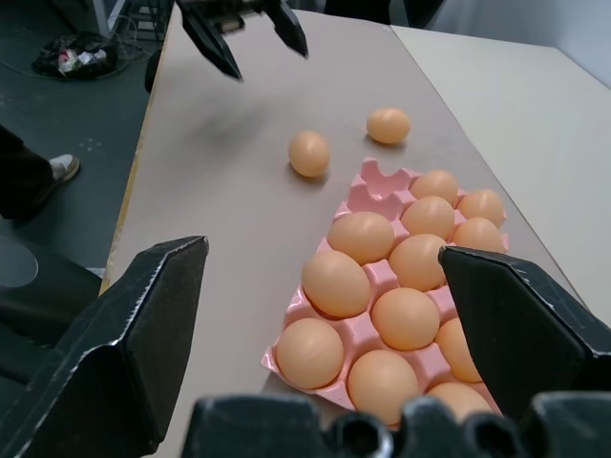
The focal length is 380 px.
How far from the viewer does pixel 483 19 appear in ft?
3.24

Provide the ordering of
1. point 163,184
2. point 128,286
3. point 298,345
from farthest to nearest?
point 163,184, point 298,345, point 128,286

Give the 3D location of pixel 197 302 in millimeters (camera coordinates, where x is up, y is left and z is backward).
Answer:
(-19, 26, -93)

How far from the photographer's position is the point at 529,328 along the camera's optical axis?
0.07 metres

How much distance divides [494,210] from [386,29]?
540 millimetres

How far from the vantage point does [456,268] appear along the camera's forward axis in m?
0.10

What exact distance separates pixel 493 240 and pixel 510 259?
237mm

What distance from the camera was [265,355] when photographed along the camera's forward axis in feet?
0.71

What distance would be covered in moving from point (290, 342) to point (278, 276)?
8.2cm

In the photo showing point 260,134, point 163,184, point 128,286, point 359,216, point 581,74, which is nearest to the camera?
point 128,286

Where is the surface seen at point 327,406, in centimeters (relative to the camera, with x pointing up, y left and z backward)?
(-10.8, -1.6, -22.6)

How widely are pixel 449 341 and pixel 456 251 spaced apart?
0.15 meters

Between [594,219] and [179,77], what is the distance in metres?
0.51

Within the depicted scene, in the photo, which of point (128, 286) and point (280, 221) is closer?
point (128, 286)

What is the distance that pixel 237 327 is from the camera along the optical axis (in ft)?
0.84

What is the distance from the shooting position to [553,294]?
6.7cm

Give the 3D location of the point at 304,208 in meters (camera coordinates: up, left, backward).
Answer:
(0.017, -0.003, -0.344)

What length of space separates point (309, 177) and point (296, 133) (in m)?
0.08

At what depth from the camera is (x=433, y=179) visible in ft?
1.10

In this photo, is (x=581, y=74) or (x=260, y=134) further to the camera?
(x=581, y=74)

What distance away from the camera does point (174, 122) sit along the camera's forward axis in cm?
40.1

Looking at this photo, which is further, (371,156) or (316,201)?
(371,156)

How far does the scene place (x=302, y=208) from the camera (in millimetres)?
343
